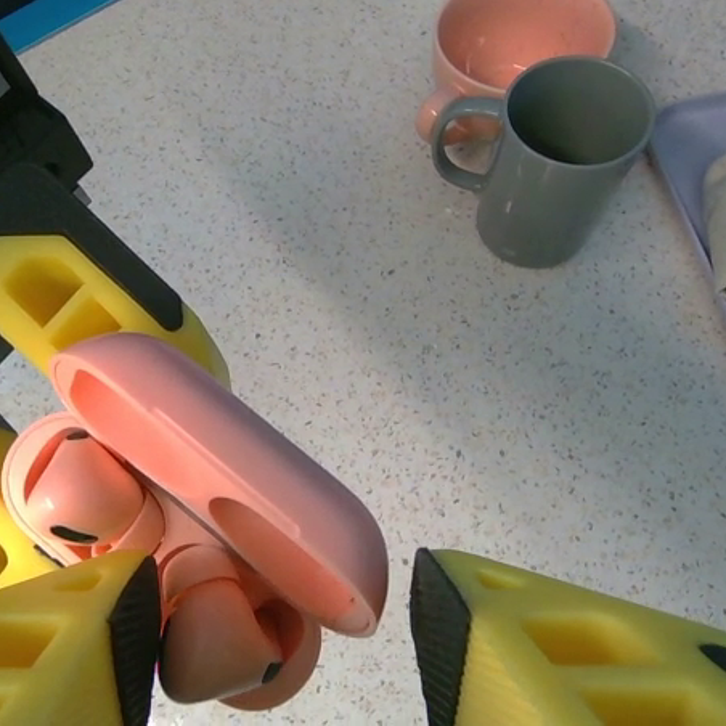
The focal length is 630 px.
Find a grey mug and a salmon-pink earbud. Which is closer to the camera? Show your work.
Grey mug: at (574, 114), depth ≈ 37.8 cm
Salmon-pink earbud: at (85, 500), depth ≈ 9.2 cm
Compare the depths: 9.2 < 37.8
Answer: salmon-pink earbud
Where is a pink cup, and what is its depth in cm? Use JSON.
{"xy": [517, 18], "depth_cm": 46.0}
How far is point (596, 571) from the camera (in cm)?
35.8
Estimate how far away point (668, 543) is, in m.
0.358
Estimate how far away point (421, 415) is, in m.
0.406
